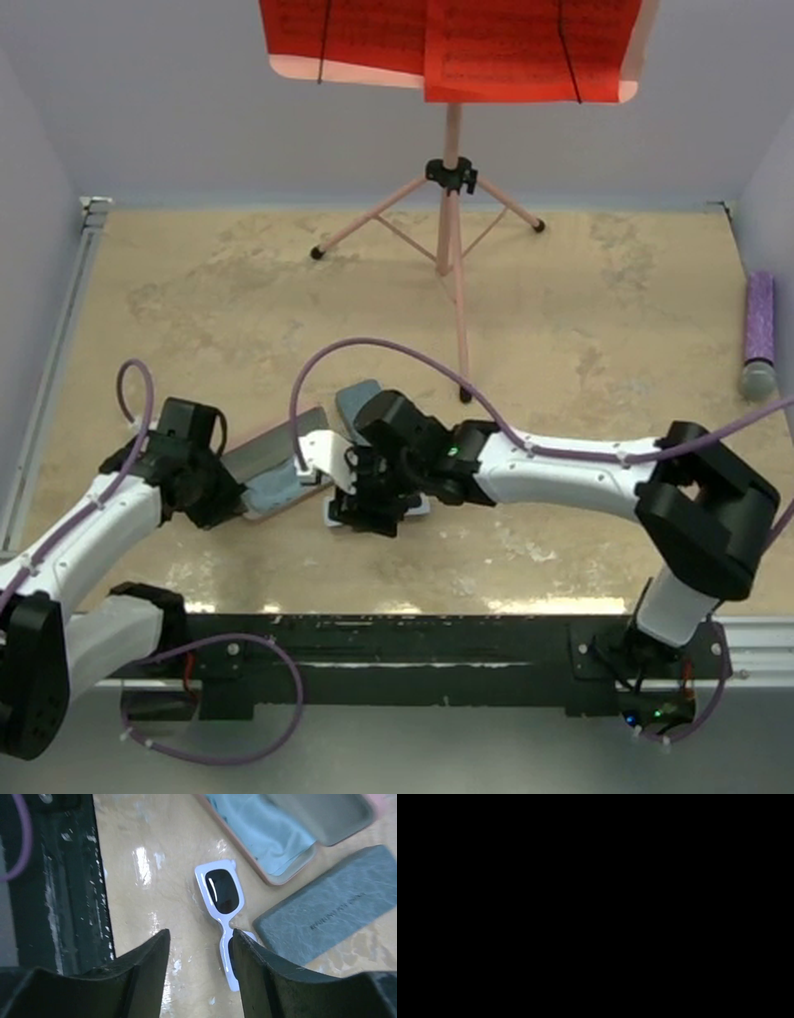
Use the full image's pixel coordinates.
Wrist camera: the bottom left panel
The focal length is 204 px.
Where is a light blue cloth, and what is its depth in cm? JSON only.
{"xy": [262, 831], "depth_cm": 23.6}
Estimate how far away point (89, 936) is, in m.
0.243
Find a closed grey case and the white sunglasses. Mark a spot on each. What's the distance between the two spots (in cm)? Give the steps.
Closed grey case: pixel (327, 911), depth ≈ 21.0 cm
White sunglasses: pixel (224, 893), depth ≈ 21.9 cm
Gap across the image ≈ 10.9 cm
Depth gap = 21.9 - 21.0 = 0.9 cm
Straight-line distance = √(gap across the image² + depth gap²) = √(10.9² + 0.9²) = 10.9 cm
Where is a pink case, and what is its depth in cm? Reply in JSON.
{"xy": [257, 870], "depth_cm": 24.4}
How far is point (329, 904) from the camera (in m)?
0.210
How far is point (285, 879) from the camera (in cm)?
24.4
